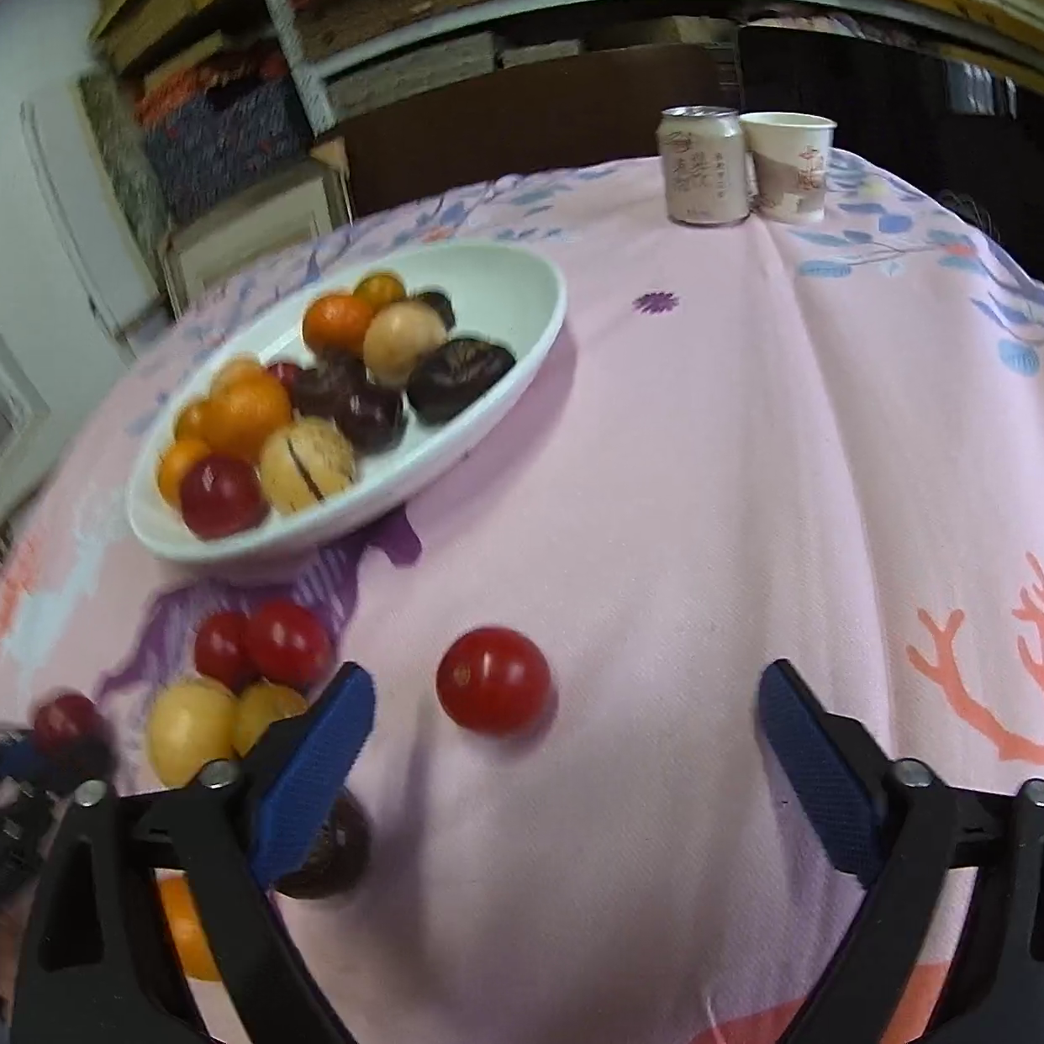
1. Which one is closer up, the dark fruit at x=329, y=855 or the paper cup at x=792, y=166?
the dark fruit
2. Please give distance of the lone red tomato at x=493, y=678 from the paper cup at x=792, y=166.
37.7 cm
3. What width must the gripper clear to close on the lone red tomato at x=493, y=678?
3.0 cm
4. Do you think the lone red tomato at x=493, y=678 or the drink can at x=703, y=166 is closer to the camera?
the lone red tomato
